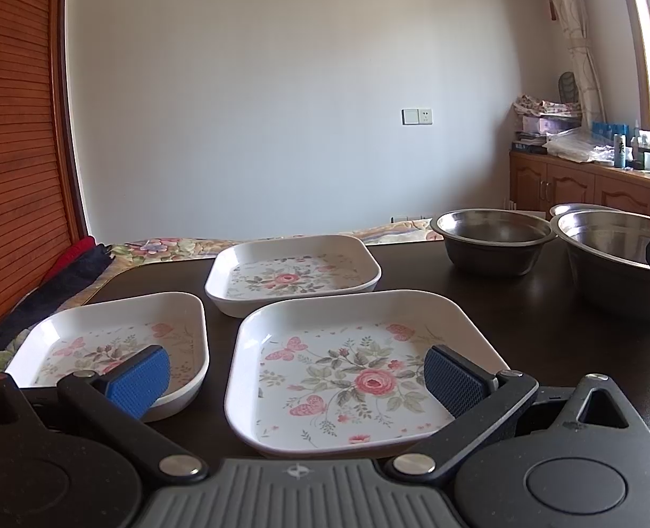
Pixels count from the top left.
Tell me how far into the scene the spot at pixel (364,59) sits, measured from the camera. (in metres) Number only.
1.71
quick q: the spot at pixel (40,206) under 0.5 m from the cam?
No.
Can you estimate how far the spot at pixel (481,302) is from the spot at pixel (40,206)? (in metres) Number only.
1.02
What is the direct line distance between the spot at pixel (378,158) and the spot at pixel (391,95)? (in metres) Number only.
0.32
Is the spot at pixel (225,330) or the spot at pixel (202,85) the nearer one?
spot at pixel (225,330)
How far do you reckon the spot at pixel (225,330) is from the spot at pixel (364,59)? (in metres) Number only.
1.79
The spot at pixel (481,302) is how far from the camera? (in metres) Number only.
0.28
